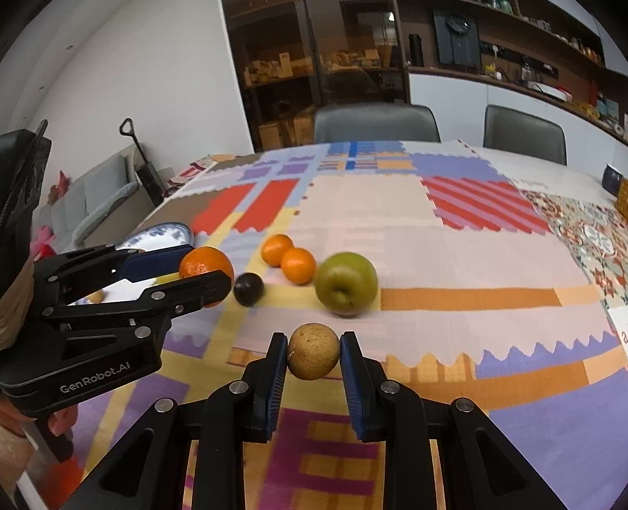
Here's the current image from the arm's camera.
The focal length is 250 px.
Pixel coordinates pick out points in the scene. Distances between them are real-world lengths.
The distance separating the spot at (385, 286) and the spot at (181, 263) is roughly 164 mm.
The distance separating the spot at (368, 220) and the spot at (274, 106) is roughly 1281 mm.
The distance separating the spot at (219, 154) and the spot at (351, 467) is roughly 1903 mm.
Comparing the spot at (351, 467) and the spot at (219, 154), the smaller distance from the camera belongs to the spot at (351, 467).
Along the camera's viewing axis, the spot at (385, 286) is 215 mm out.
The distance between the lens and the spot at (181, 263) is 146 mm.
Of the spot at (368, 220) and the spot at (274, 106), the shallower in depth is the spot at (368, 220).
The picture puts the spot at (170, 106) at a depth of 1412 mm.
